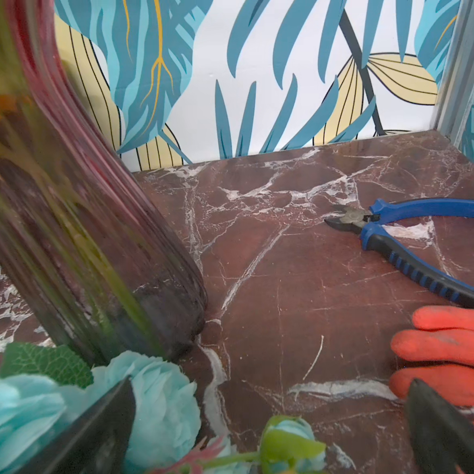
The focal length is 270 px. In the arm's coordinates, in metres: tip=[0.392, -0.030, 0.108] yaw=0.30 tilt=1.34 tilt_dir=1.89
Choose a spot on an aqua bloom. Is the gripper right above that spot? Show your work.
Aqua bloom: at (166, 425)
Spot straight below the gripper: (287, 467)
Gap right in the image ≈ -0.059 m
Gap up in the image ≈ 0.009 m
Image right, in the arm's axes = (cos(yaw), sin(yaw)) = (cos(0.30), sin(0.30)) = (0.955, 0.296)
Image up, in the arm's axes = (-sin(yaw), cos(yaw)) = (-0.296, 0.955)
Move = gap right · image right + gap up · image up = -0.059 · (0.955, 0.296) + 0.009 · (-0.296, 0.955) = (-0.059, -0.009) m
Goal = tip + move = (0.392, -0.030) + (-0.059, -0.009) = (0.333, -0.039) m
Length of the move = √((-0.059)² + (-0.009)²) = 0.060 m
Lined up (within 0.02 m)? 0.060 ≥ 0.02, so no
